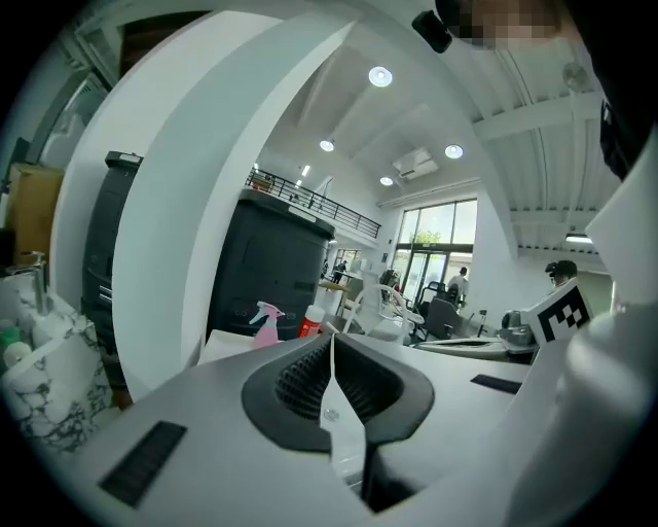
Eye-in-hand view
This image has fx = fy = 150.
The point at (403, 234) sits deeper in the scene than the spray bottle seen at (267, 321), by 20.5 ft.
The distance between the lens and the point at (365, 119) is 12.9 ft.
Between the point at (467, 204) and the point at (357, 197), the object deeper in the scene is the point at (357, 197).
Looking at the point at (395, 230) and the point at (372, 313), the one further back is the point at (395, 230).
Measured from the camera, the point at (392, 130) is 12.9 ft away.
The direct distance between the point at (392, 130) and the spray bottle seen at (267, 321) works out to 19.9 ft.
